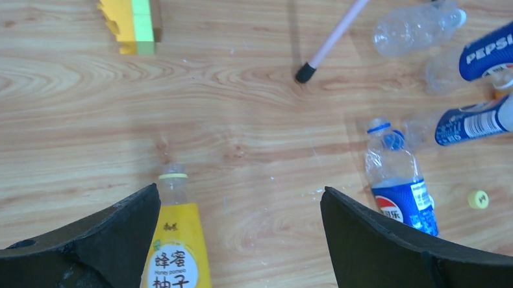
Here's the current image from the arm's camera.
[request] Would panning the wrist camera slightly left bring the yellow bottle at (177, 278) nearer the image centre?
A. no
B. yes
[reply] B
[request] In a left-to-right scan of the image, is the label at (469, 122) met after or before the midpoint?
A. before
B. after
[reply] B
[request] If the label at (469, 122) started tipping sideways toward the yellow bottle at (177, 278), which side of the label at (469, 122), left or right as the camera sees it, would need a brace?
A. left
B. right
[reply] A
